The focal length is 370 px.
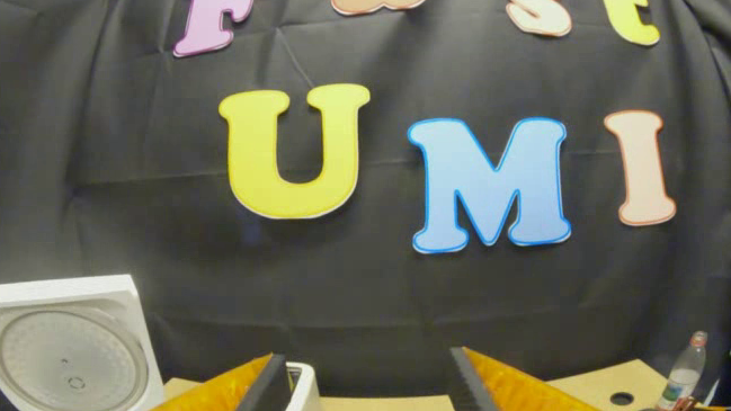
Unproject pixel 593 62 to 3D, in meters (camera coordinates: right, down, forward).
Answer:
(0.554, -0.394, 0.681)

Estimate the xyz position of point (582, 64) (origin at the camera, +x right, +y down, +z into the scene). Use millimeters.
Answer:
(522, -383, 686)

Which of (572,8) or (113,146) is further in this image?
(113,146)

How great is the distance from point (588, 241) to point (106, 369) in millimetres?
944

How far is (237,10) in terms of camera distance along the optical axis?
0.80 meters

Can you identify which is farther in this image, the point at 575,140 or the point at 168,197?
the point at 168,197

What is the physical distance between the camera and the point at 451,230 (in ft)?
2.49

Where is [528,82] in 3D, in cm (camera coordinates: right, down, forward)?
(37.2, -31.7, 71.4)

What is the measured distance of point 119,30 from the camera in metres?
0.82

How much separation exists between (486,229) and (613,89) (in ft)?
1.69

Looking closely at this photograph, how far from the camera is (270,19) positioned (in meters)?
0.80

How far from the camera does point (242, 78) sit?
79.4 centimetres

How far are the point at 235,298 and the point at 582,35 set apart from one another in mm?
1127

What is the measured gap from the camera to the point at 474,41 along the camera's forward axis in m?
0.73

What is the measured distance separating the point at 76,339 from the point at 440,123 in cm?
78.1

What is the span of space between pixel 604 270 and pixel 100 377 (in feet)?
3.27

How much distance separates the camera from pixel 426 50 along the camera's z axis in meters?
0.75

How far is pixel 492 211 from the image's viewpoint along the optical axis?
74.4cm

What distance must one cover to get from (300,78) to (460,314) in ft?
2.37

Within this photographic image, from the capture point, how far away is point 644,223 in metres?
0.68
